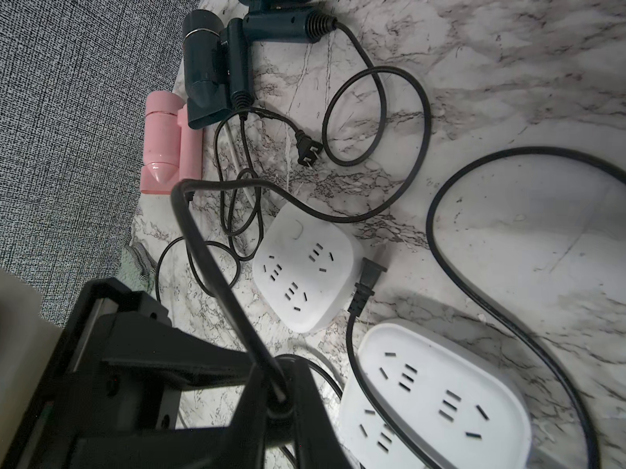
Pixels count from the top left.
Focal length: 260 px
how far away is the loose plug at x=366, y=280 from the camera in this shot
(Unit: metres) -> 0.215m
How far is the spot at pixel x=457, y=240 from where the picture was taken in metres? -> 0.209m
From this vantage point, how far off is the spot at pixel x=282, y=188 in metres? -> 0.310m
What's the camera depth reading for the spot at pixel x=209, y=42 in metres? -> 0.357m
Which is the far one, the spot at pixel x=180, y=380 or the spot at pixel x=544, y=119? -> The spot at pixel x=544, y=119
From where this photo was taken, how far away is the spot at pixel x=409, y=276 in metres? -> 0.223m
